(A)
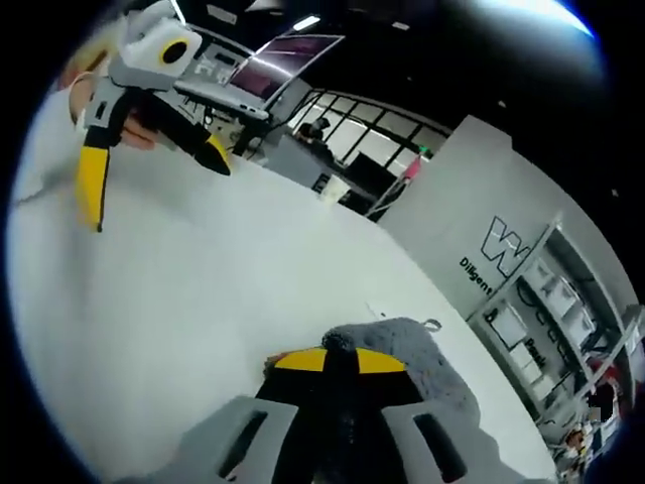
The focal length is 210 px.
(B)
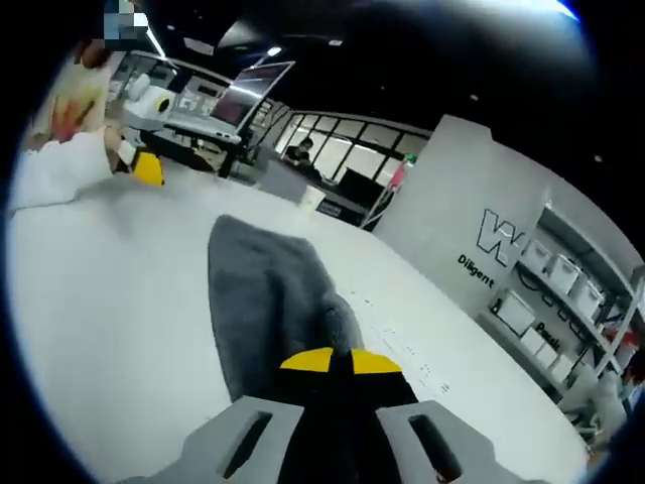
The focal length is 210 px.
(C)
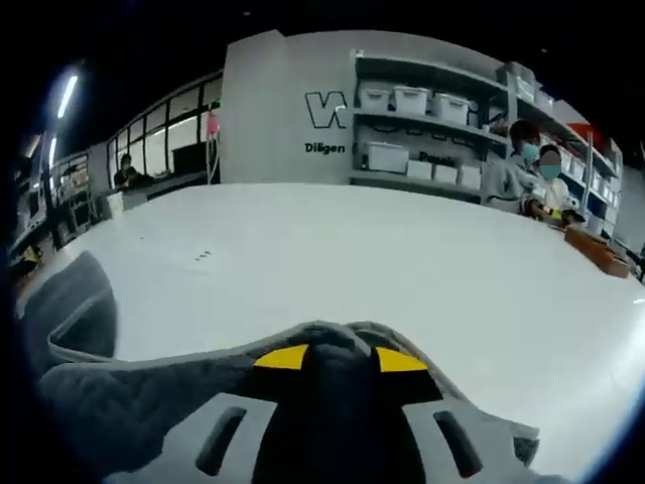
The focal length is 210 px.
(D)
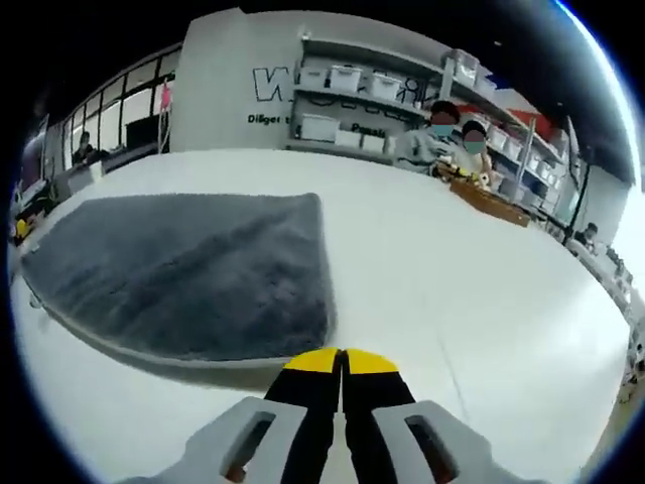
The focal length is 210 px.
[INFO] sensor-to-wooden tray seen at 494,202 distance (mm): 588
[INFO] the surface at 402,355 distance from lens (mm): 144
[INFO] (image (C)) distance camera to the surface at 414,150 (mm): 2053
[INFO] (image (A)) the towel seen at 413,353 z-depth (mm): 164
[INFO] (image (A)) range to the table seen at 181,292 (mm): 138
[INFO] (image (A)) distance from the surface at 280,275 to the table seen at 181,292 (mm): 123
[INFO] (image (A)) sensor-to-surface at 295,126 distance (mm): 5779
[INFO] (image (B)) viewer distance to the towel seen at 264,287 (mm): 226
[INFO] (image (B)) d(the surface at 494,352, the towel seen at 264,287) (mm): 706
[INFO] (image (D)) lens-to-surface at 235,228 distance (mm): 246
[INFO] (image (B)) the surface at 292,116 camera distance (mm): 6066
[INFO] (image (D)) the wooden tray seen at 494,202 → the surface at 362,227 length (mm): 608
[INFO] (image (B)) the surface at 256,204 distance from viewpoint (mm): 521
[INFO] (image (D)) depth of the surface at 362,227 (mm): 321
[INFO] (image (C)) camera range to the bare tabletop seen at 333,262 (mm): 237
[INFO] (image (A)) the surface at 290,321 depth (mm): 200
